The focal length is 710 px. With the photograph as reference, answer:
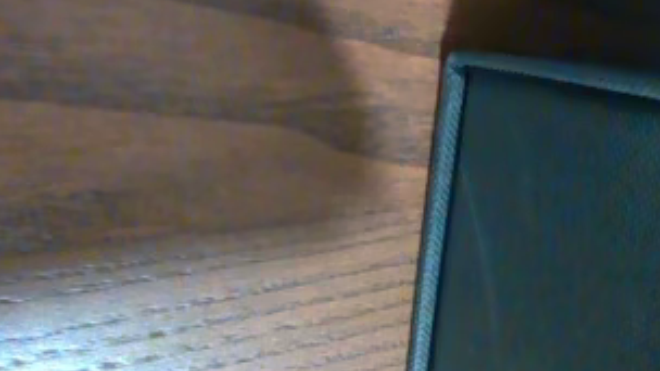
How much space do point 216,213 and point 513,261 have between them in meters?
0.047

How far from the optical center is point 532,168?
106 millimetres

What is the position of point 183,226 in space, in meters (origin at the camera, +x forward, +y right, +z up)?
(0.107, -0.020, -0.006)

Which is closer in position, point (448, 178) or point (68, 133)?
point (68, 133)

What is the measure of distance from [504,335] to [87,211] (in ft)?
0.213

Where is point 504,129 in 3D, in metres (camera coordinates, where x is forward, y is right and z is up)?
(0.112, 0.028, 0.009)

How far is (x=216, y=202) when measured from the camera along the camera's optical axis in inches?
4.28

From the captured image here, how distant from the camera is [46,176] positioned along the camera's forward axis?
9.8 cm

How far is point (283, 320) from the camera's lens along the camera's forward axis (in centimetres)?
11.9

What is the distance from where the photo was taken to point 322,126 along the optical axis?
11.3 centimetres

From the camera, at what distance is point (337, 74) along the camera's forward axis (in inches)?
4.41

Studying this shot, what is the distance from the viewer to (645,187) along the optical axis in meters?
0.087

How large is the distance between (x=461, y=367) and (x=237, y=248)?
4.6 centimetres

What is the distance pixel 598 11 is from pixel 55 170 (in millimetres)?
100

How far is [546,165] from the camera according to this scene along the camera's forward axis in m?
0.104

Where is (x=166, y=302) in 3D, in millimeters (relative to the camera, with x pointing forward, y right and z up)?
(109, -23, -17)

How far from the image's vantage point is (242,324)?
116 mm

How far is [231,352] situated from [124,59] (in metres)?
0.047

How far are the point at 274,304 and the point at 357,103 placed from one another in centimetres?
3.5
